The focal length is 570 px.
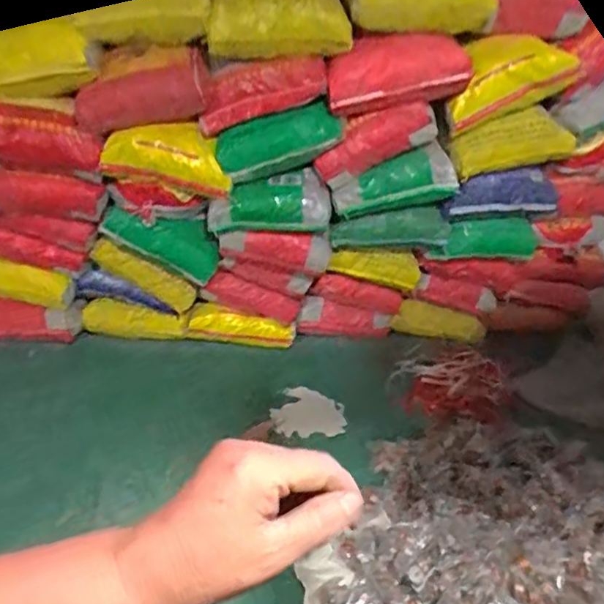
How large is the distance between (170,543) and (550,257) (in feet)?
6.355

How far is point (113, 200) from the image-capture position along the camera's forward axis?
176.8 centimetres

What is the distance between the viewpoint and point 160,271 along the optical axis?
1.952 metres

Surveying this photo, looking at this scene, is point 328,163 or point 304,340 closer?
point 328,163

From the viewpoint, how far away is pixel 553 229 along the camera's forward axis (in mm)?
1896

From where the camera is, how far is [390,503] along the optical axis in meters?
1.505

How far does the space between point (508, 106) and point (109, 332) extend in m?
1.552

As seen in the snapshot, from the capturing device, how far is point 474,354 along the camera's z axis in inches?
79.66

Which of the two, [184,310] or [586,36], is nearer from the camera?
[586,36]

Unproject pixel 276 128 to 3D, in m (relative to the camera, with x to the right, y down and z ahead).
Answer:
(-0.072, -0.488, 1.617)

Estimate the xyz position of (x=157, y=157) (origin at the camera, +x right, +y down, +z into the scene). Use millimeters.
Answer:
(-422, -423, 1686)

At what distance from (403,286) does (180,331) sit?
0.821 metres

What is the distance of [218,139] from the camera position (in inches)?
63.67

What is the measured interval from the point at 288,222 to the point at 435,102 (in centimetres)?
53.7

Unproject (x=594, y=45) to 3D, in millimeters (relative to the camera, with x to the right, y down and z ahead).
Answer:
(810, -712, 1589)

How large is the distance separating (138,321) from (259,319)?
444mm

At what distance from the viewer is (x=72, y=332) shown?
6.969 feet

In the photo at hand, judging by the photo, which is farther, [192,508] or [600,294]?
[600,294]

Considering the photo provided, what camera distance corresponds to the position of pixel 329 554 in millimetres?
1405

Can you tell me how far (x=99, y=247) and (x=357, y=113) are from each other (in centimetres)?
96.3

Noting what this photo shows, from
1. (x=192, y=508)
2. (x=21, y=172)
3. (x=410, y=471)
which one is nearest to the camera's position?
(x=192, y=508)

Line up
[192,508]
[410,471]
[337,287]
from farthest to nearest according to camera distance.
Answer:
[337,287]
[410,471]
[192,508]

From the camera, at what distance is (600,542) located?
1.373m
